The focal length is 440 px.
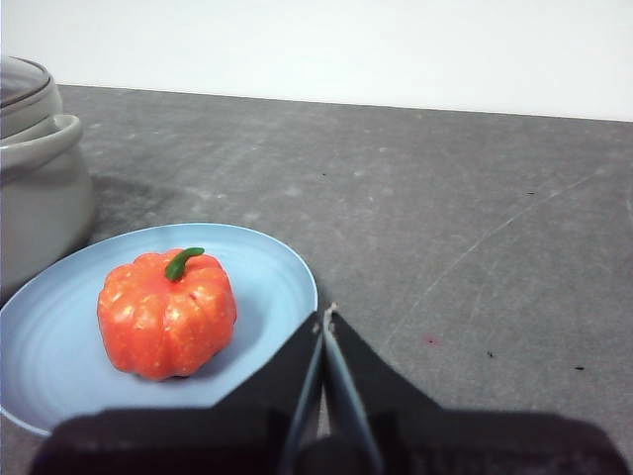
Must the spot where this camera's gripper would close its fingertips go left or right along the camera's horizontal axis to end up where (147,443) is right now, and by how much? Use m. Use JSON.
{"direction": "left", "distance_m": 0.020}

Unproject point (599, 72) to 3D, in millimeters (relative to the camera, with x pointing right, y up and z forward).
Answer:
(400, 238, 649)

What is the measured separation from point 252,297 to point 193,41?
593 mm

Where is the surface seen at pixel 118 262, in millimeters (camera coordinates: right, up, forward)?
(-161, -21, 349)

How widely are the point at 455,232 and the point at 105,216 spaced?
332 millimetres

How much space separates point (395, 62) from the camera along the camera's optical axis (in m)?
0.71

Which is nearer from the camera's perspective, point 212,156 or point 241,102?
point 212,156

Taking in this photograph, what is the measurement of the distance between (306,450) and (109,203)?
1.433ft

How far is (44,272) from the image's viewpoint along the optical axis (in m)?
0.31

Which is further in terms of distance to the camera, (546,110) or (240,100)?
(240,100)

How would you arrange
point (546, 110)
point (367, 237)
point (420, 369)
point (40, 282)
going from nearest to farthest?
1. point (420, 369)
2. point (40, 282)
3. point (367, 237)
4. point (546, 110)

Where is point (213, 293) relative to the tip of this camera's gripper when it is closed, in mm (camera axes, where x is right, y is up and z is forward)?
(-63, -7, 120)

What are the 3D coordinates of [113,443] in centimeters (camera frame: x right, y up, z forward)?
(-2.4, -2.4, 5.1)

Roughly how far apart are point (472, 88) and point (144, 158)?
49.6 centimetres

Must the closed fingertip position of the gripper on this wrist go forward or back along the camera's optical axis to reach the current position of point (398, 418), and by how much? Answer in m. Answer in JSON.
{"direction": "back", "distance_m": 0.077}

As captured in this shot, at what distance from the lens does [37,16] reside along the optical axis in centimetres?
78.8

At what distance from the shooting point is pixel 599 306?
323 mm

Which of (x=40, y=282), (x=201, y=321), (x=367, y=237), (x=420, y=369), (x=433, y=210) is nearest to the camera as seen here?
(x=201, y=321)

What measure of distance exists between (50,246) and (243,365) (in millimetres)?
166

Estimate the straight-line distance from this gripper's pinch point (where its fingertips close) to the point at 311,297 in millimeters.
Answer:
168

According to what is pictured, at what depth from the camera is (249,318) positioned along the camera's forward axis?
309 millimetres

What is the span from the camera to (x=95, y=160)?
54.5 centimetres

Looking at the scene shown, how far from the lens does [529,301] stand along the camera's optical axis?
32.7 cm

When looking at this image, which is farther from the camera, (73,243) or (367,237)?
(367,237)

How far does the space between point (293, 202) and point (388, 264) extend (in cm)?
13.7

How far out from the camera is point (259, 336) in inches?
11.60

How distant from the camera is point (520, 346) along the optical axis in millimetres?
291
